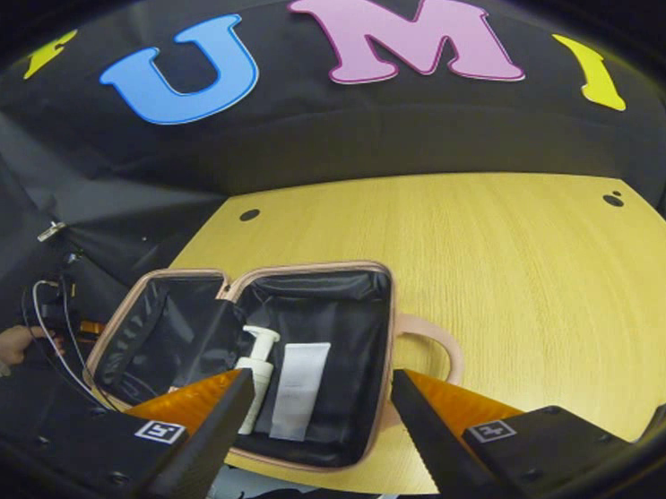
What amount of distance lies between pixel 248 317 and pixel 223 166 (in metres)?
0.503

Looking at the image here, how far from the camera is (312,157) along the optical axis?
2.083ft

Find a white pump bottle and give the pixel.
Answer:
(259, 374)

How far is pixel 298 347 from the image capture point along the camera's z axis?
32.7 cm

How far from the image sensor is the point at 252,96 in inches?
18.80

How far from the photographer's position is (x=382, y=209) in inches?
22.27

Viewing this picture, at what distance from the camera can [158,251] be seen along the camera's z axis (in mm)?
718

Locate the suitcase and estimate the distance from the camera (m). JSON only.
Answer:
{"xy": [358, 298], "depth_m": 0.366}

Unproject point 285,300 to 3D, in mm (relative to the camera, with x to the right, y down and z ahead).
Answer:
(-69, 84, 389)

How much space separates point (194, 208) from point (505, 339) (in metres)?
0.806

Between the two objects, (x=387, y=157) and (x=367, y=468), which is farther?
(x=387, y=157)

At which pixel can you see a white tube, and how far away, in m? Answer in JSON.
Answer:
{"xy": [300, 379], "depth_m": 0.287}

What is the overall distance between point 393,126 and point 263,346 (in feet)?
1.820

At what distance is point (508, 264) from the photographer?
14.78 inches

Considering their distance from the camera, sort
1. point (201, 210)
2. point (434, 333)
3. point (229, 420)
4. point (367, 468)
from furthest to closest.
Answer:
point (201, 210) → point (434, 333) → point (367, 468) → point (229, 420)

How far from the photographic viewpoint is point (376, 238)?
0.506 metres

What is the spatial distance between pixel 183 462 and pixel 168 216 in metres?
0.768

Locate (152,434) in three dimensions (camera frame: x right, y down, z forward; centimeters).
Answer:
(-5.8, 6.6, 5.0)

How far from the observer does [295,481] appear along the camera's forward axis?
181 mm

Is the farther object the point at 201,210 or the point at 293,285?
the point at 201,210
